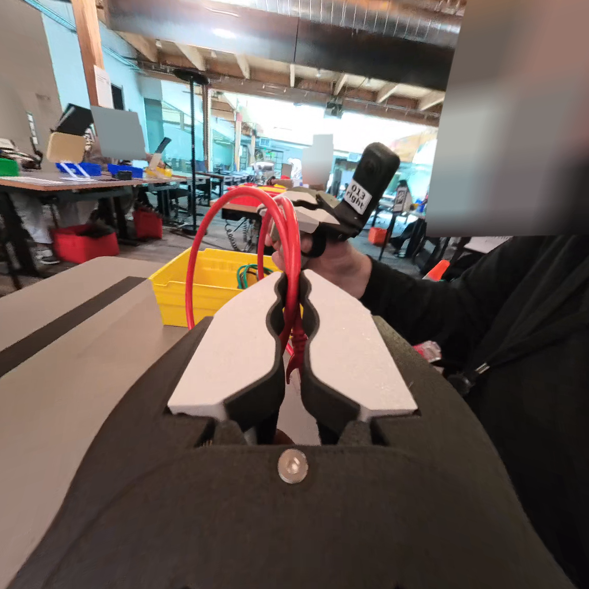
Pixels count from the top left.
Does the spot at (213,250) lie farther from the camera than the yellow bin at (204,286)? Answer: Yes.
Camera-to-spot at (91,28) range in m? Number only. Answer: 3.06
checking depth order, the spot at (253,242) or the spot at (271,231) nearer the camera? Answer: spot at (271,231)
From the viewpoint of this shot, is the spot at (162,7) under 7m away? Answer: Yes.
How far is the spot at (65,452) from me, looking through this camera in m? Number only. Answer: 0.26
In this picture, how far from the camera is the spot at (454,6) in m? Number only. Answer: 2.89
